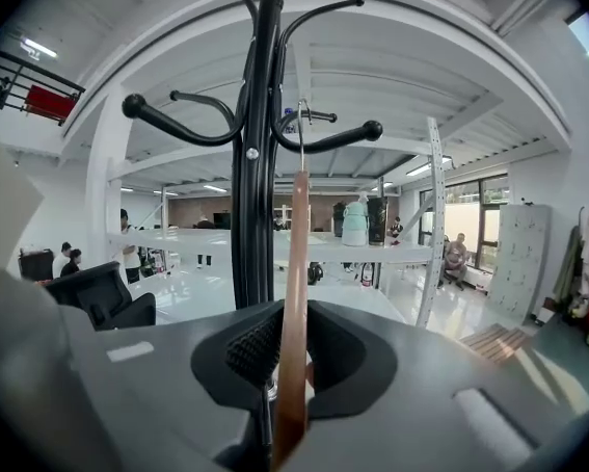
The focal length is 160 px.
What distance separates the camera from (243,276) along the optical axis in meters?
0.17

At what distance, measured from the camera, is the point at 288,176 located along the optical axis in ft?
3.55

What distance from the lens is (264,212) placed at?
0.17 m

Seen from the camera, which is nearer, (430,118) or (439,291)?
(430,118)

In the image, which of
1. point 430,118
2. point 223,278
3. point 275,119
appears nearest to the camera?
point 275,119

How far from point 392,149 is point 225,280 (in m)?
1.43

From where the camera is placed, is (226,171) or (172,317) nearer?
(172,317)

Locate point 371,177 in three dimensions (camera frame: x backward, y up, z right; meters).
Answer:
(-0.986, 0.411, 0.541)

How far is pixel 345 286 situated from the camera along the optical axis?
114.2 cm

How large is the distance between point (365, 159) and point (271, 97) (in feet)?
2.35

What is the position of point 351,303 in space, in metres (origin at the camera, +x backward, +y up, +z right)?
(-0.903, -0.420, 0.348)

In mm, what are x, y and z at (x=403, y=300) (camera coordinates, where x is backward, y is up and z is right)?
(-2491, -1264, 2035)

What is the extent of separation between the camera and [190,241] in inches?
24.35

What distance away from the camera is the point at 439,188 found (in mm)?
450

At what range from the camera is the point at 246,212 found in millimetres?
157

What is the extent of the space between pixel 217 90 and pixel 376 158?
5.530 ft

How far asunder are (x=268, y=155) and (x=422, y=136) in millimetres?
2902

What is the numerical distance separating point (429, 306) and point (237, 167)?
2.681 ft

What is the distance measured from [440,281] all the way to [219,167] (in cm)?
451.4

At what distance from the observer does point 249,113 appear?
13.7cm

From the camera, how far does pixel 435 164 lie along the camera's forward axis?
17.41 inches

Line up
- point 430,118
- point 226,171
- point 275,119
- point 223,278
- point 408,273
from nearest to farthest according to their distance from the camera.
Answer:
point 275,119 → point 430,118 → point 226,171 → point 223,278 → point 408,273

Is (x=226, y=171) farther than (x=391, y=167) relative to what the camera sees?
Yes
